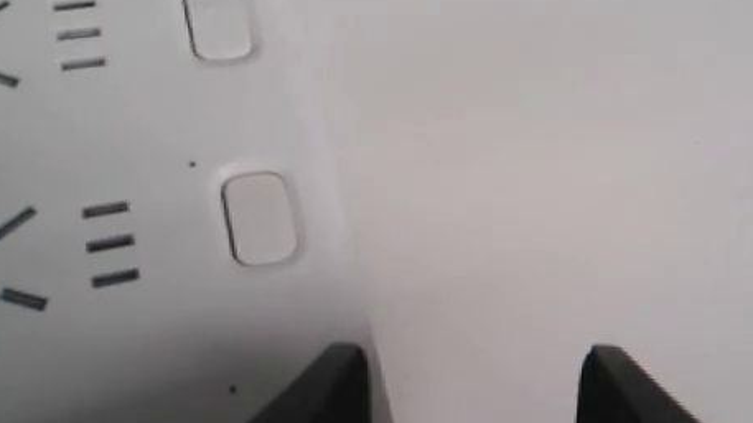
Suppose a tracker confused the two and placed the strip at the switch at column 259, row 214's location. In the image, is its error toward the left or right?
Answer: right
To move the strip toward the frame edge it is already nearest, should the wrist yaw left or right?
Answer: right
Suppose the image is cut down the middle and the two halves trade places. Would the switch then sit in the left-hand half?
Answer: no
